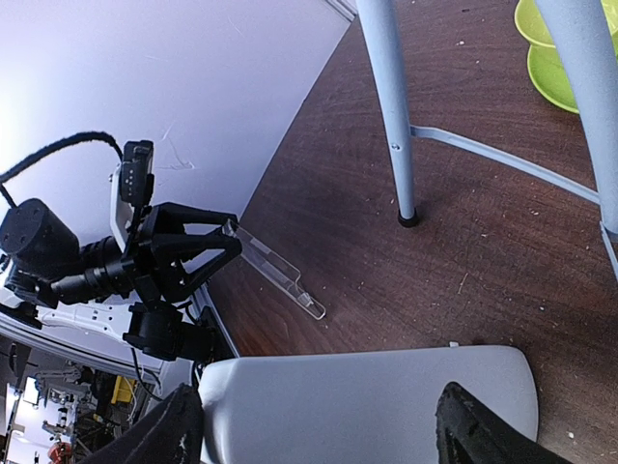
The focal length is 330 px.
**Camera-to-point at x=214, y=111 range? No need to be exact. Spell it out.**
sixty-one centimetres

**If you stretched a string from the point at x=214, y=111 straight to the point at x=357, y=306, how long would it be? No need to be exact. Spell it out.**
forty-nine centimetres

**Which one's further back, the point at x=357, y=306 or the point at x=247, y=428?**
the point at x=357, y=306

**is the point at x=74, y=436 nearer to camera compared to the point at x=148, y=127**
no

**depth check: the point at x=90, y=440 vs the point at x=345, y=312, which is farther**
the point at x=90, y=440

